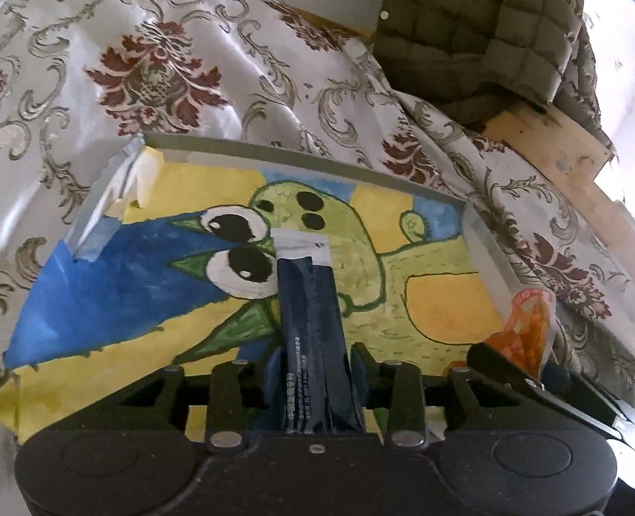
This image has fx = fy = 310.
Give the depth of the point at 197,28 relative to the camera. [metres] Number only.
0.279
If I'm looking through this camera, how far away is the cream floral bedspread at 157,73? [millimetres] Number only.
247
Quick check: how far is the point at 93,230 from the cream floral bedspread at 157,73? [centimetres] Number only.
19.7
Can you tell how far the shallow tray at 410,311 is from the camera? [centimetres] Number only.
22.9
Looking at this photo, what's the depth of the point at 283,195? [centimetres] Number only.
26.5
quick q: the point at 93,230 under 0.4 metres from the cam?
yep
